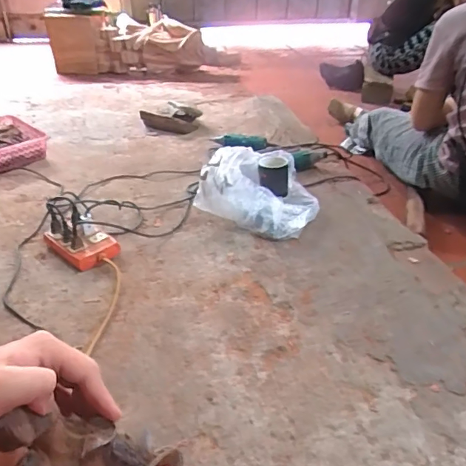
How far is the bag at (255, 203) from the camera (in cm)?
118.5
